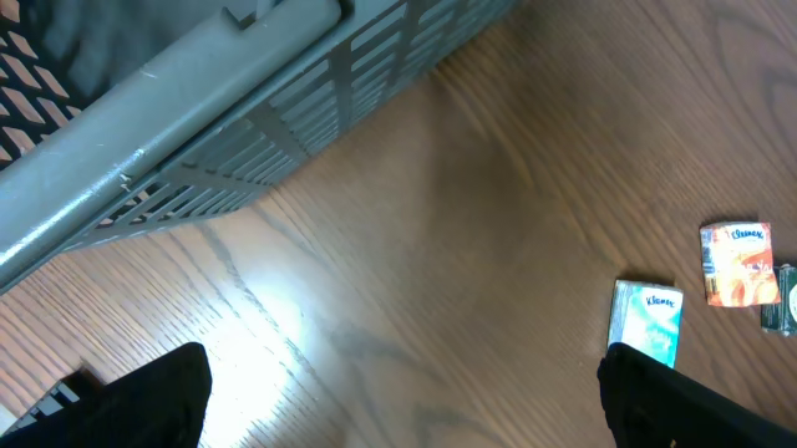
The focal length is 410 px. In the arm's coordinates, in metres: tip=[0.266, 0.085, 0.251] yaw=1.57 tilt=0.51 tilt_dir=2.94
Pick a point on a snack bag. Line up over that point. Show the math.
Snack bag: at (737, 242)
Going straight down, the gripper lands at: (366, 276)
Gap right in the image ~ 0.326 m
Gap up in the image ~ 0.033 m
Image right, in the arm's axes = (cos(yaw), sin(yaw)) = (cos(1.57), sin(1.57)) = (0.001, 1.000)
Image up, in the arm's axes = (-sin(yaw), cos(yaw)) = (-1.000, 0.001)
Move = gap right * image right + gap up * image up = 0.326 * (0.001, 1.000) + 0.033 * (-1.000, 0.001) = (-0.033, 0.326) m
Goal = tip + move = (0.266, 0.085) + (-0.033, 0.326) = (0.233, 0.411) m
Distance to move = sqrt((-0.033)**2 + 0.326**2) = 0.328 m
Lined up already (within 0.02 m)? 0.328 >= 0.02, so no
